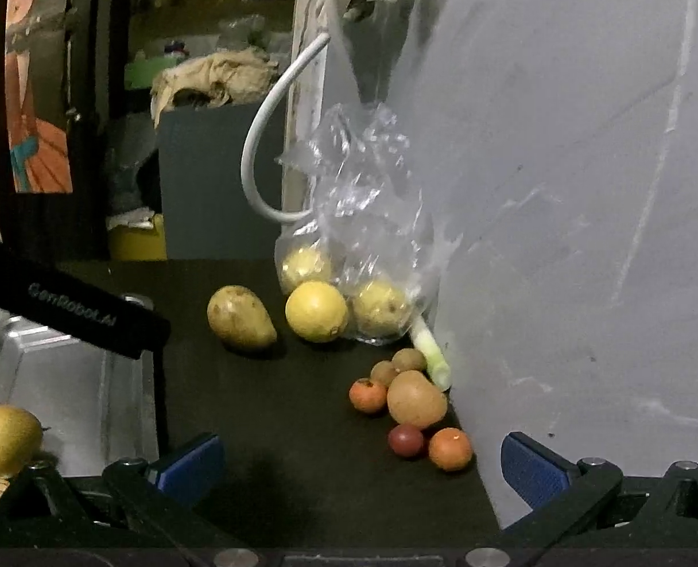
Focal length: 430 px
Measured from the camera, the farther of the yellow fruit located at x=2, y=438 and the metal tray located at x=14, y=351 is the metal tray.
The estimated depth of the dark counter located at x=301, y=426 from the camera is 31.6 cm.
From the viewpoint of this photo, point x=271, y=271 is 52.4 cm away.
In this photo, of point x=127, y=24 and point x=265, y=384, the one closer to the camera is point x=265, y=384.
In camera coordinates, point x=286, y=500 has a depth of 25.6 cm.
